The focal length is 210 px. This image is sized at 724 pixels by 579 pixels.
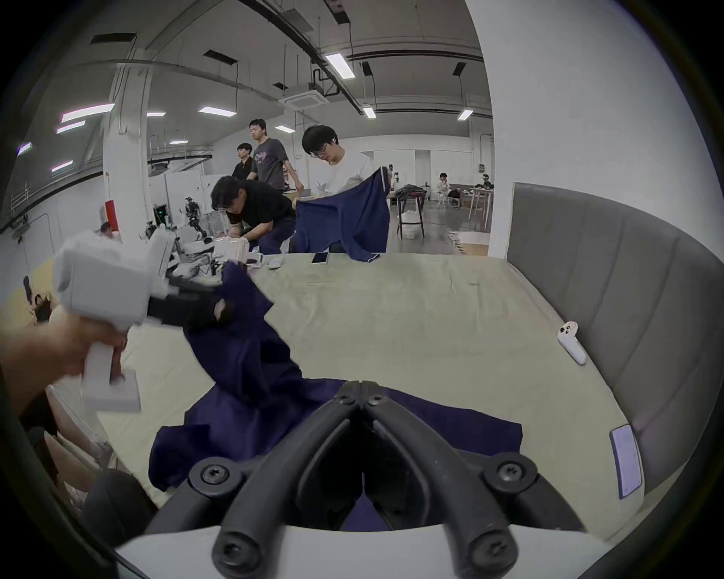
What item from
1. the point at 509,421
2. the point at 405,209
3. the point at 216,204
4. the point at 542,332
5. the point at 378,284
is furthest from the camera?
the point at 405,209

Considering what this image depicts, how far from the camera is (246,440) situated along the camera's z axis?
251 millimetres

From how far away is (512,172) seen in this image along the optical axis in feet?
2.816

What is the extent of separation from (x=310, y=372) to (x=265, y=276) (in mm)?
608

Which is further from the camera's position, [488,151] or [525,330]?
[488,151]

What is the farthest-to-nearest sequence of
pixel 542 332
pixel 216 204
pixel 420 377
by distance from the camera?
1. pixel 216 204
2. pixel 542 332
3. pixel 420 377

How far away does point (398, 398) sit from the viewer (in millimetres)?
328

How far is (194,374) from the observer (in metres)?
0.386

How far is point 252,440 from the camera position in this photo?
249 mm

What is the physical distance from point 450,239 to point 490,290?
256.6cm

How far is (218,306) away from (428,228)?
392.0cm

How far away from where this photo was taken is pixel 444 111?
579.8 cm

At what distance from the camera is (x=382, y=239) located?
111.3 cm

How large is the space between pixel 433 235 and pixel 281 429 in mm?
3403

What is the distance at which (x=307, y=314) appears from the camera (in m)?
0.593

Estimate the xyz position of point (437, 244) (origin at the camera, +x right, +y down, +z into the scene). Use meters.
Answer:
(1.026, -0.624, 2.777)

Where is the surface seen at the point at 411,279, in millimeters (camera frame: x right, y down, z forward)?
(178, -39, 756)

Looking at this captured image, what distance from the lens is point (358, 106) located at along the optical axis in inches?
224.24

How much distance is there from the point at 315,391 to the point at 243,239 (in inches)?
31.53

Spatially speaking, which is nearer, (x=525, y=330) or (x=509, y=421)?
(x=509, y=421)

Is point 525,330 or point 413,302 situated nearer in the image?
point 525,330

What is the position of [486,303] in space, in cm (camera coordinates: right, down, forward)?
(37.6, 4.0, 58.0)

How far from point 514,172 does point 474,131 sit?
8.400 metres
